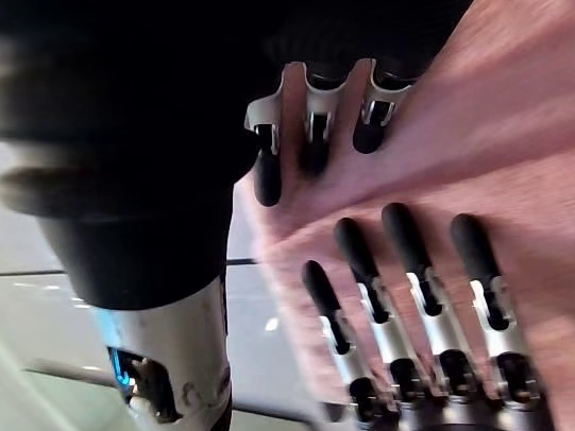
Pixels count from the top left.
Prompt: Under 0.1 m from the camera, the towel at (544, 132)? Answer in JSON.
Response: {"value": false}

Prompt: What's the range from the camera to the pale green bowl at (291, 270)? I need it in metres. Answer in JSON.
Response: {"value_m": null}

